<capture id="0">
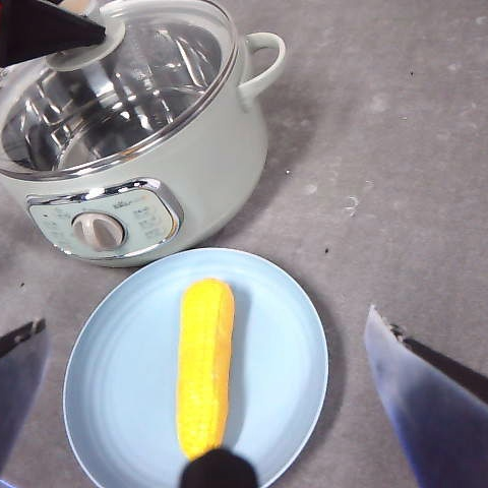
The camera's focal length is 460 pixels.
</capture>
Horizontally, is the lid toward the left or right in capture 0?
left
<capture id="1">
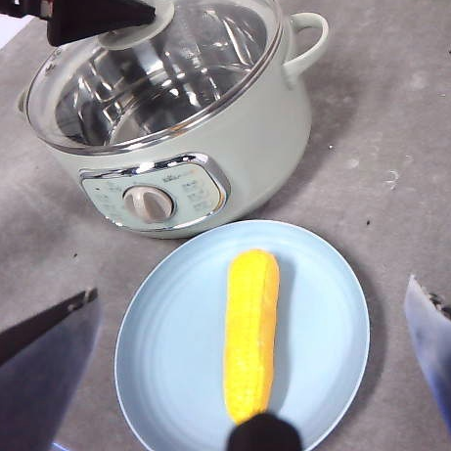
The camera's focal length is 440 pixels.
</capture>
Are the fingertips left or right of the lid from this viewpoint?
right
